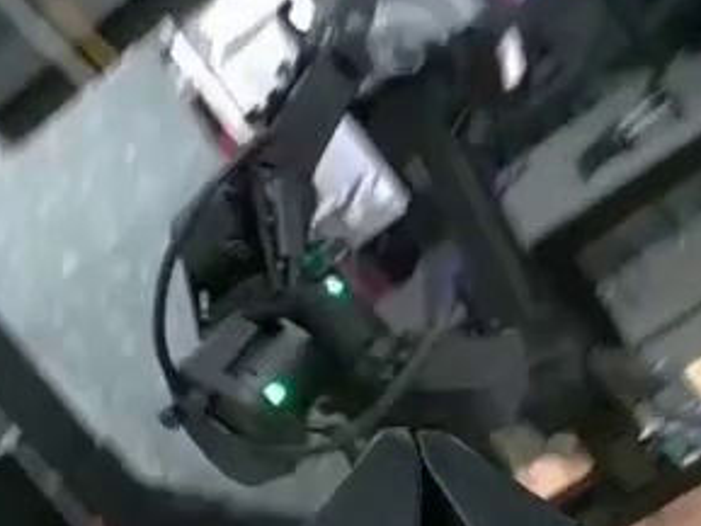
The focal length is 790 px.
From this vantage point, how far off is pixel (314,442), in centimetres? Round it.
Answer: Somewhere near 43 centimetres.
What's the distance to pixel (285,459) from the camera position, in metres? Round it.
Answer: Somewhere near 0.40 metres.
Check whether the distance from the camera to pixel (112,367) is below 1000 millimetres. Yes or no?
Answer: no
